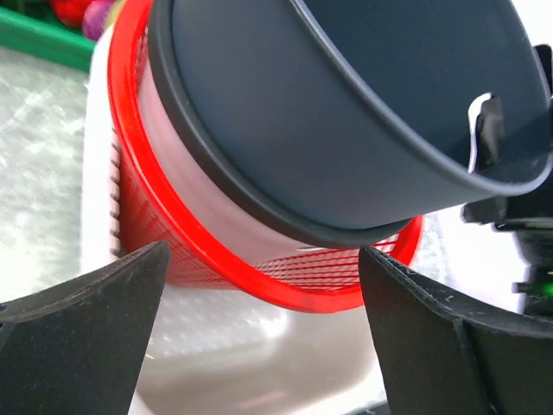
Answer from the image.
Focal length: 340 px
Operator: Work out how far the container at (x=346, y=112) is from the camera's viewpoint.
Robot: I'd say 97 mm.
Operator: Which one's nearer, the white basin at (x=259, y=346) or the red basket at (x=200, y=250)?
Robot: The red basket is closest.
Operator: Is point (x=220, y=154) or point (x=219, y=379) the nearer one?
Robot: It's point (x=220, y=154).
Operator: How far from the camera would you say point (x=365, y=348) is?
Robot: About 337 mm from the camera.
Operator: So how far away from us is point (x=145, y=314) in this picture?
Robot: 125 mm, roughly.
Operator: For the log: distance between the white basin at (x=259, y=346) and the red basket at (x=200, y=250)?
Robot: approx 330 mm
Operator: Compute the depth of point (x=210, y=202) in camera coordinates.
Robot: 165 mm or so.
